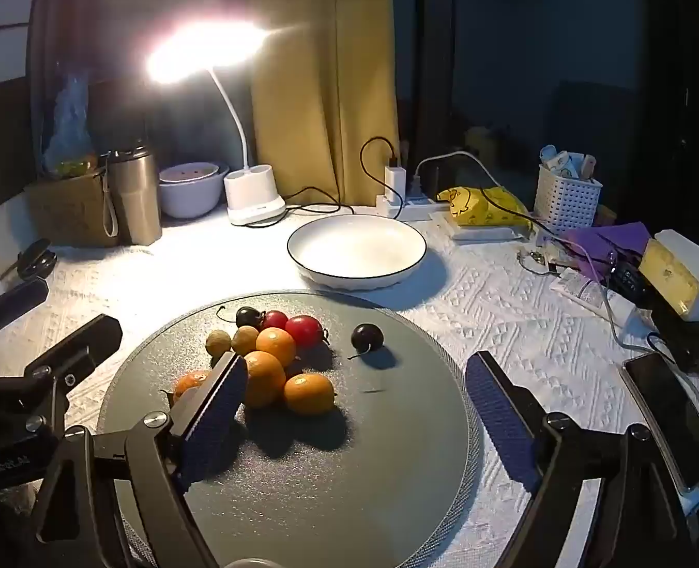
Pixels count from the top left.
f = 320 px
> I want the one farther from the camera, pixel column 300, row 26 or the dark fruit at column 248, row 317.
pixel column 300, row 26
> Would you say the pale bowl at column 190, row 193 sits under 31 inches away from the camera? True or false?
true
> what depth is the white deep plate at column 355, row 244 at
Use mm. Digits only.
450
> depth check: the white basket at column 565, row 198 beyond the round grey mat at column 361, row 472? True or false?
true
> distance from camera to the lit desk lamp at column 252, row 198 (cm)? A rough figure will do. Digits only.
54
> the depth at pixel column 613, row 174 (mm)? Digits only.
578
